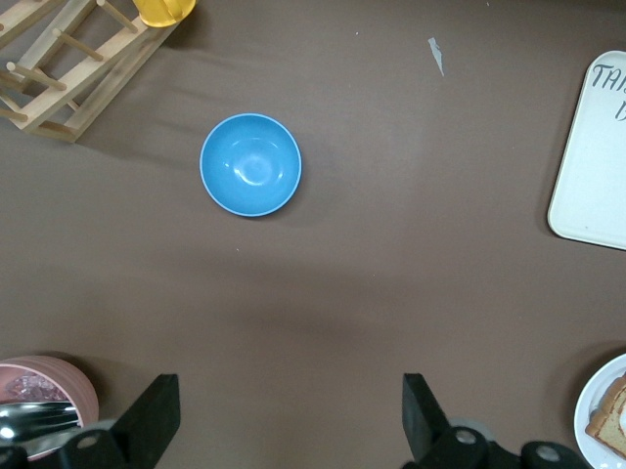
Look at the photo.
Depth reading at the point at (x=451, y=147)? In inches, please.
That's 21.4 in.
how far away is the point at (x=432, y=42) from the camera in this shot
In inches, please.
Depth: 20.7 in.
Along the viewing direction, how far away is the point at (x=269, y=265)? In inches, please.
About 22.3 in.
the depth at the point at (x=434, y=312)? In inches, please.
22.5 in from the camera.
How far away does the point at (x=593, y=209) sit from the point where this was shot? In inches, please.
Approximately 21.6 in.
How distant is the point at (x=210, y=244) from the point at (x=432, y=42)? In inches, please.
Roughly 16.9 in in a straight line.
